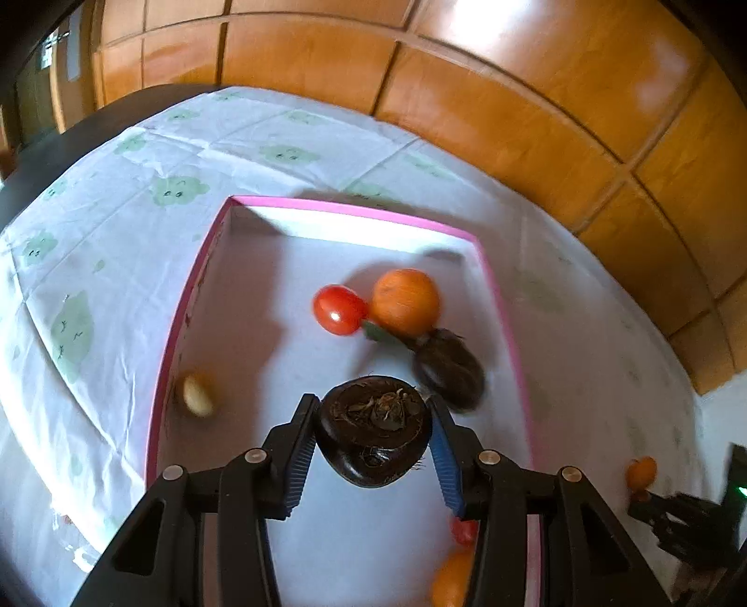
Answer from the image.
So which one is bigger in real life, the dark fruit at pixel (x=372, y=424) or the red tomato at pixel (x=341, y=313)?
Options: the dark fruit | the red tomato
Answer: the dark fruit
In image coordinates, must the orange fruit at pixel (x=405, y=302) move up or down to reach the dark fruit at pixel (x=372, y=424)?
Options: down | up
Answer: down
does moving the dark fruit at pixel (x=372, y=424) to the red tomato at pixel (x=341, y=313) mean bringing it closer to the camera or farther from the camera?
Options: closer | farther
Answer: farther
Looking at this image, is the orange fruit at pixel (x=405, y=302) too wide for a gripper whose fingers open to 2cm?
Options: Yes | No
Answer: Yes
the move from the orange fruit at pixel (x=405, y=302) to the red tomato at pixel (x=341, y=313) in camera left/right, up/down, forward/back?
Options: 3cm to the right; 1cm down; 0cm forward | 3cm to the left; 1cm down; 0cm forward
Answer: 3cm to the left; 1cm down; 0cm forward
